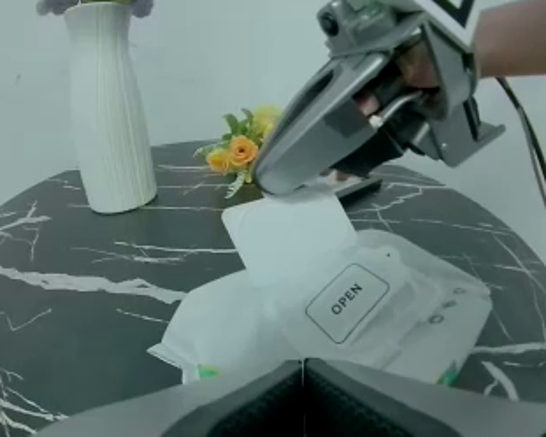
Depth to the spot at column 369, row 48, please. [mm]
131 millimetres
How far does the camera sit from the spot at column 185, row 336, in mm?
127 millimetres
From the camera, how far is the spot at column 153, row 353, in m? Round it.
0.15 metres
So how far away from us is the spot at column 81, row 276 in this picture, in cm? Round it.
21 centimetres
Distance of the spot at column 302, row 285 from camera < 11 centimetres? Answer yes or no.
no
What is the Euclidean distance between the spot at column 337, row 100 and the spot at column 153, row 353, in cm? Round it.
18 centimetres
